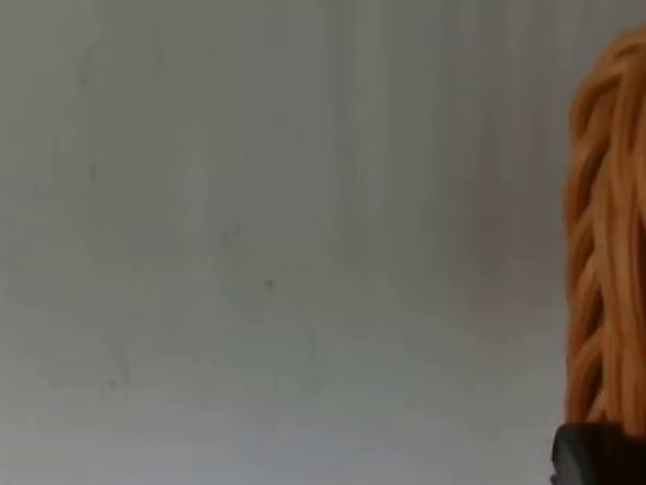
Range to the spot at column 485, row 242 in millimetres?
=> 254 mm
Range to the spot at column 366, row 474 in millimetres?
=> 254 mm
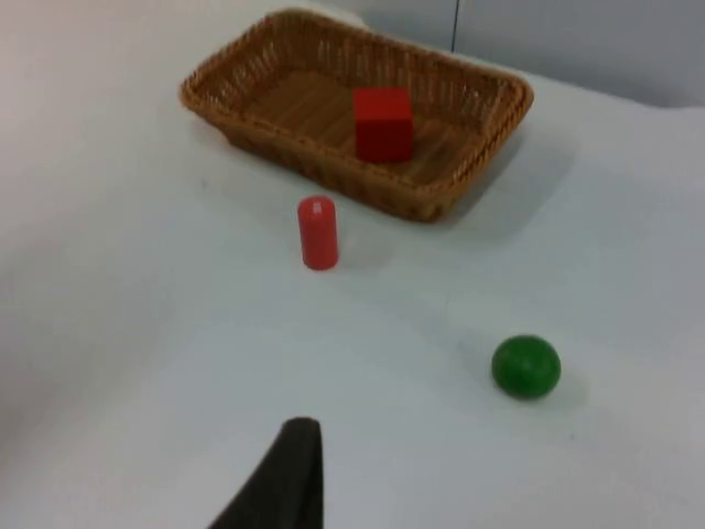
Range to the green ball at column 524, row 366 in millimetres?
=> 437 mm
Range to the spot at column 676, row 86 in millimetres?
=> 709 mm
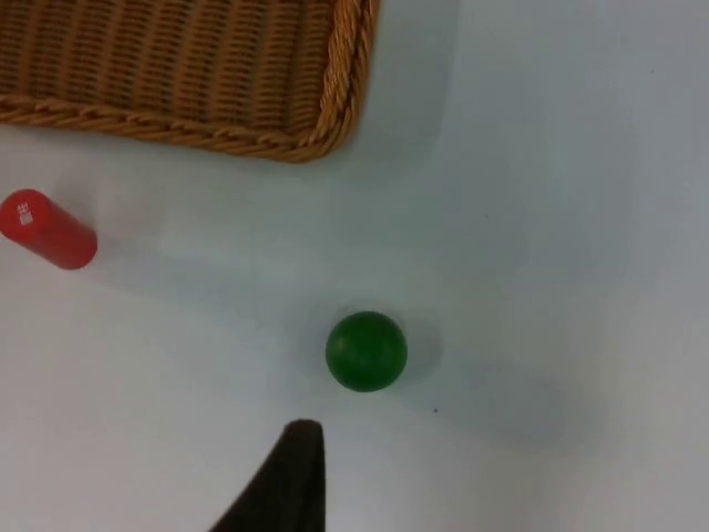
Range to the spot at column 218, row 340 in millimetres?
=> 392 mm
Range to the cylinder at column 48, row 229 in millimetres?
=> 358 mm
